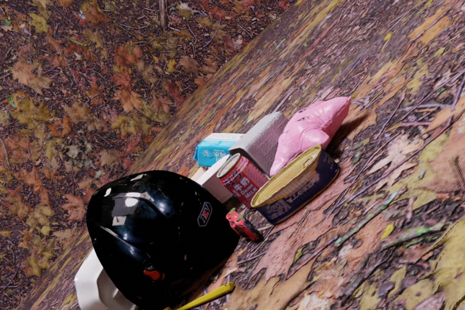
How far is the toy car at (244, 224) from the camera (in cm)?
90.8
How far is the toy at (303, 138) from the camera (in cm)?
95.0
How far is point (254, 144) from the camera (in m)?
1.04
